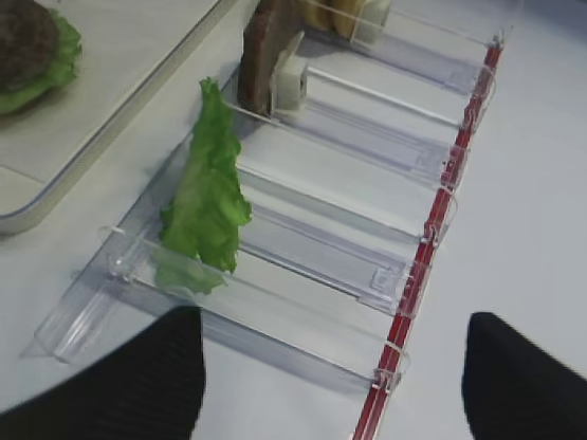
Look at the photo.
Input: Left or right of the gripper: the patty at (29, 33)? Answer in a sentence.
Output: Horizontally, the patty at (29, 33) is offset from the gripper to the left.
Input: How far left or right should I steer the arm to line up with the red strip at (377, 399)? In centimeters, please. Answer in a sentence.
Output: The sideways correction needed to align the end effector with the red strip at (377, 399) is 2.1 cm right.
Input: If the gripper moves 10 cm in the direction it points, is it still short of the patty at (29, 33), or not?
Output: yes
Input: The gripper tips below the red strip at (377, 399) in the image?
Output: No.
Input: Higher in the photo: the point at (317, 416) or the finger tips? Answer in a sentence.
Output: The finger tips are higher in the photo.
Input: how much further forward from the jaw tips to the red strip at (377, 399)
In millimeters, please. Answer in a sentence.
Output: Projected onto the approach axis, the distance from the fingertips to the red strip at (377, 399) comes to 129 mm.
